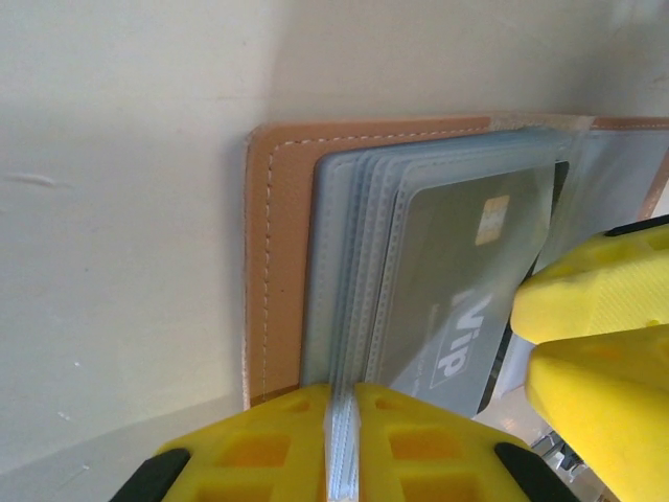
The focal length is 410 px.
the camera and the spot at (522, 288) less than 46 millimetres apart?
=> no
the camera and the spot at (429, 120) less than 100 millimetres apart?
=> yes
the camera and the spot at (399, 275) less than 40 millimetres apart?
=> no
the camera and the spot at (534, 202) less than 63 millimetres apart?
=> no
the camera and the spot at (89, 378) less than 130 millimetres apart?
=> yes
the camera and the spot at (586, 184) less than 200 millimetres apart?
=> yes
